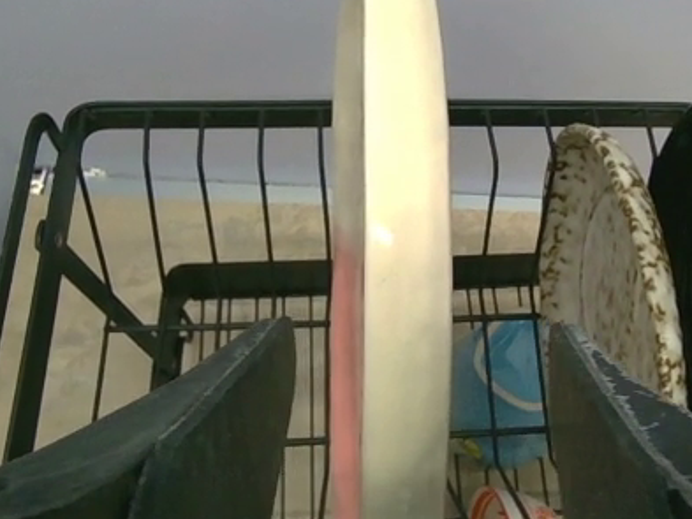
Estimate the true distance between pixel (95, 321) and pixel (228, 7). About 9.3 in.
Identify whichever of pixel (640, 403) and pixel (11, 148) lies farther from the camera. Looks like pixel (11, 148).
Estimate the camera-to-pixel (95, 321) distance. It's about 21.4 in away.
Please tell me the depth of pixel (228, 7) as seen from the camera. 17.0 in.
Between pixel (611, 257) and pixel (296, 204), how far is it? My estimate is 14.1 in.
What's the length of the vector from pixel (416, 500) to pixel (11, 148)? Roughly 21.5 in in a straight line.
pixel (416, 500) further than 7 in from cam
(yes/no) no
